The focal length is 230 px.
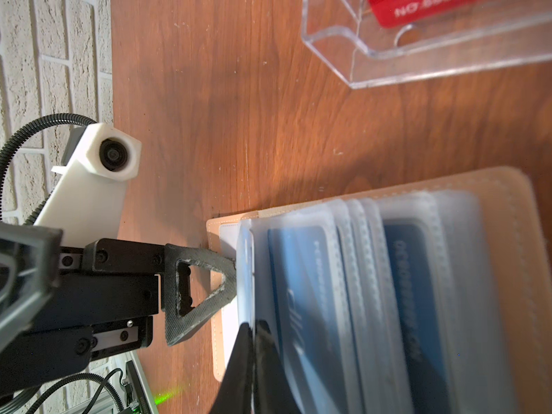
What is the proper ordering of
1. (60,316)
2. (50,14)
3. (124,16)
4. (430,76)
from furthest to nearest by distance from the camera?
(50,14), (124,16), (60,316), (430,76)

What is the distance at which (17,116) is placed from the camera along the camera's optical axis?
376 mm

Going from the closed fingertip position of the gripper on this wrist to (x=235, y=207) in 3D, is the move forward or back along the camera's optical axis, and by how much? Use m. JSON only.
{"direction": "forward", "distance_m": 0.049}

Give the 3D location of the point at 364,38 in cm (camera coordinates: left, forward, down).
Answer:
(-3.0, 8.2, -5.4)

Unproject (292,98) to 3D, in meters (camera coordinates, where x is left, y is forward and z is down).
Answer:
(-0.007, 0.107, -0.046)

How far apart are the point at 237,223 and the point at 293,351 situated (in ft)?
0.25

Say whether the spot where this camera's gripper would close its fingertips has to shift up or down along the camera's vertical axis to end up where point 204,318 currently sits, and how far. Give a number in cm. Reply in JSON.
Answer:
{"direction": "down", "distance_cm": 2.3}

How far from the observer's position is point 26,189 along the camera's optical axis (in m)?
0.40

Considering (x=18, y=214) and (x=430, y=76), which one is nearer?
(x=430, y=76)

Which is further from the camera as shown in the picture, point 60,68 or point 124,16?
point 60,68

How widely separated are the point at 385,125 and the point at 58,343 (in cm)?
18.1

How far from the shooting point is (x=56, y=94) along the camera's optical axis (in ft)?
1.34

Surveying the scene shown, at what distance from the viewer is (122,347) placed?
0.495 ft

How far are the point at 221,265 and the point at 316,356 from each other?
8.6cm

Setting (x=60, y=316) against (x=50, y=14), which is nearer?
(x=60, y=316)

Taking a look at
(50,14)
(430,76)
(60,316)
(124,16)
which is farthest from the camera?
(50,14)

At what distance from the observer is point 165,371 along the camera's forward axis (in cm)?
28.0

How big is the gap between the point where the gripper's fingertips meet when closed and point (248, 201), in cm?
6.7

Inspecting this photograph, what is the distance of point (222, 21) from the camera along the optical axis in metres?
0.14

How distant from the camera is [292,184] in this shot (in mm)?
111

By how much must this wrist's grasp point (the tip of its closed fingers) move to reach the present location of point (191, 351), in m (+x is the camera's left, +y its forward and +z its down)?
(0.073, 0.121, 0.079)

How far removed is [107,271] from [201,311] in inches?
2.56

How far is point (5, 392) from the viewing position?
9.2 cm

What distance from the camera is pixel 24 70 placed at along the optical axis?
371 mm

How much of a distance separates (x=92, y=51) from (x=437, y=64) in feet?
2.01

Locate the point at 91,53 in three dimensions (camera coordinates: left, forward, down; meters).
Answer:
(0.373, 0.431, -0.290)

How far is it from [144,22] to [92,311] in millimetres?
295
